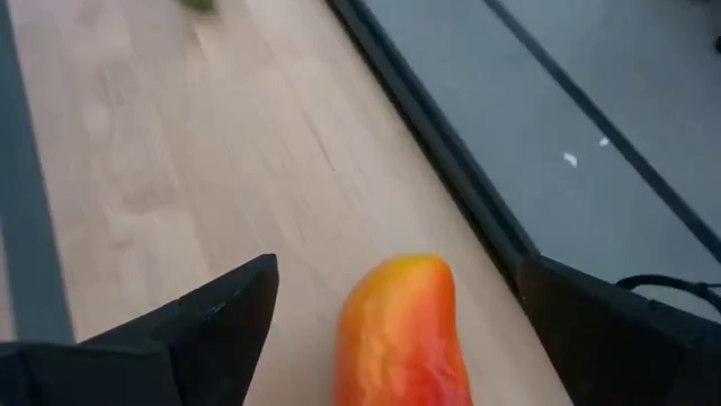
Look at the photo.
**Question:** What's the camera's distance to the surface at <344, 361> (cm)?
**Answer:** 16.2

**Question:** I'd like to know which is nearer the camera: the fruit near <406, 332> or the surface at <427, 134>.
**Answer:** fruit near <406, 332>

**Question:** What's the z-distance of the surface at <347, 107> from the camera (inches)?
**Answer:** 10.6

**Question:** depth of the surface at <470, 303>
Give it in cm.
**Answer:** 21.3

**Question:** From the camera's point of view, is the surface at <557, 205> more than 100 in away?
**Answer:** no

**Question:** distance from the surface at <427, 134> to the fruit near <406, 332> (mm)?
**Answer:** 143

